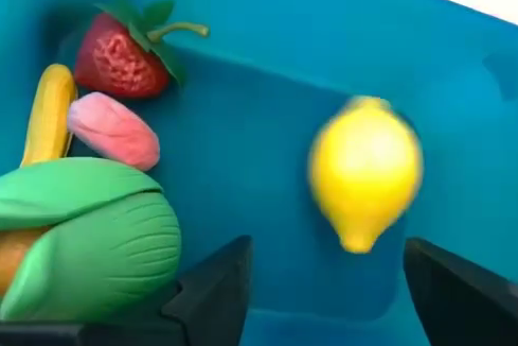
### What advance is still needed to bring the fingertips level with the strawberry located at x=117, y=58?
Looks like 3.2 centimetres.

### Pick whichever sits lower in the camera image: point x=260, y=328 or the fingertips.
In the camera image, point x=260, y=328 appears lower than the fingertips.

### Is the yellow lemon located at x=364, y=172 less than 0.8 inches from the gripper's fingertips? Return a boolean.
False

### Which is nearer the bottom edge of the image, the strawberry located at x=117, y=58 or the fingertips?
The fingertips are nearer the bottom of the image than the strawberry located at x=117, y=58.

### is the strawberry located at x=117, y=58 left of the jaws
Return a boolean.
True

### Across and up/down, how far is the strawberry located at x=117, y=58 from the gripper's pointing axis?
Go 7.4 centimetres to the left and 5.8 centimetres up.

